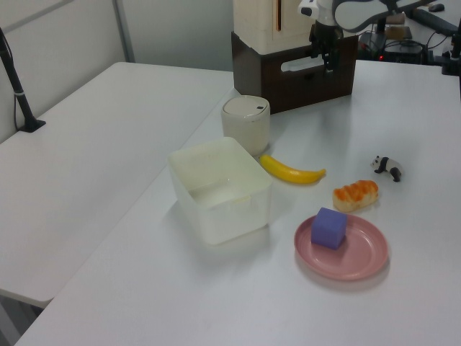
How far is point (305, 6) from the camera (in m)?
1.17
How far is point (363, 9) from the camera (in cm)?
99.2
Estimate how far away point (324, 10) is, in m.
1.14
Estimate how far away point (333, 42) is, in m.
1.22
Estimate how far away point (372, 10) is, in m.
0.98
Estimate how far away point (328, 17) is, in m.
1.15
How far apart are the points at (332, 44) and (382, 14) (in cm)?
24.9
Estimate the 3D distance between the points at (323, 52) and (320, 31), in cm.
7.0
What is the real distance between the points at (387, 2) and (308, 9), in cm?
26.2
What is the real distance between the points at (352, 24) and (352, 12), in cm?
2.8
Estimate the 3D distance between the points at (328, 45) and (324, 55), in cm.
3.5
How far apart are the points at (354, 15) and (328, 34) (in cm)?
19.2
